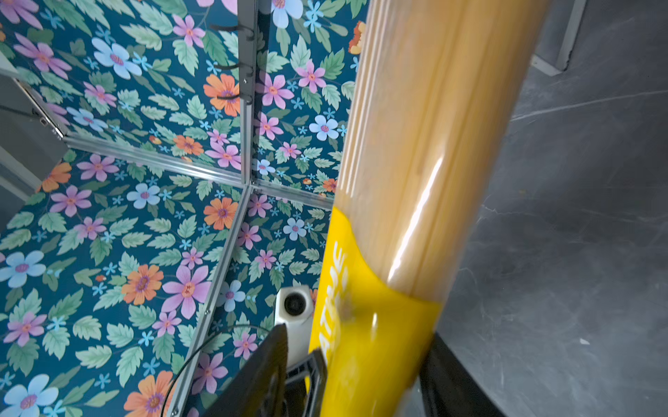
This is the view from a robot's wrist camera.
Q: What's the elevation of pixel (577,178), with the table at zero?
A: Its height is 0.000 metres.
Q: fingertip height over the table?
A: The drop is 0.218 metres.
